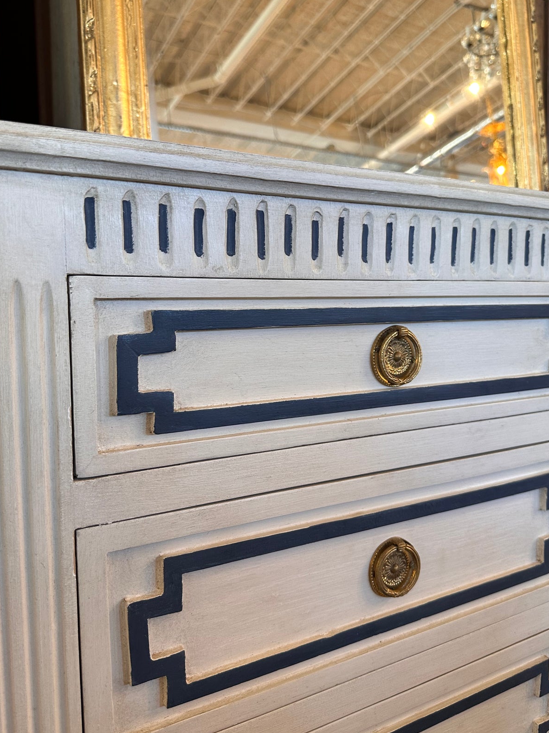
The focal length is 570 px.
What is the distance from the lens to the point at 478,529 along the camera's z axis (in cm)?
66

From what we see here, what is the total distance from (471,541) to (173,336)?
1.41 ft

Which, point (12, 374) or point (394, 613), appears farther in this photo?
point (394, 613)

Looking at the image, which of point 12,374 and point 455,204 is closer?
point 12,374

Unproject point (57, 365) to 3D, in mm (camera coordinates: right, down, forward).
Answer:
(-155, -1, 405)

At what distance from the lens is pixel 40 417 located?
40 centimetres

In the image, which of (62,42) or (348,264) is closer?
(348,264)

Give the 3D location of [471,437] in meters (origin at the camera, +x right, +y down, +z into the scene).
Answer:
(0.22, 0.08, 0.64)

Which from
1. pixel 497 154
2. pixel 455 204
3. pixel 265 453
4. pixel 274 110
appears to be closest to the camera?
pixel 265 453

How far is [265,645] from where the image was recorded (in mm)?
517

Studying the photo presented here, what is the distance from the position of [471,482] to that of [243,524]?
0.29 metres

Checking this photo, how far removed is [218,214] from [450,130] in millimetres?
597

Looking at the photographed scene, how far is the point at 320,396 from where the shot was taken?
0.53m

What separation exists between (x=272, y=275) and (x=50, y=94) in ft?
1.62

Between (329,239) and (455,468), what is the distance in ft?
0.96

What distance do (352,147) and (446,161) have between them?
180 millimetres

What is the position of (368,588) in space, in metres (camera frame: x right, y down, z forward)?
(0.09, 0.22, 0.58)

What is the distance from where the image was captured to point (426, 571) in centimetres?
62

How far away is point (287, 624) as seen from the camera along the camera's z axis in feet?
1.73

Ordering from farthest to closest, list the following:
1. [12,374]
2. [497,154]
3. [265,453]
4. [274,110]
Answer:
[497,154], [274,110], [265,453], [12,374]

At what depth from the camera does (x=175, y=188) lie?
44 cm

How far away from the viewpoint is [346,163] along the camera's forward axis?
31.6 inches

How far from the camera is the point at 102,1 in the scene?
0.64m
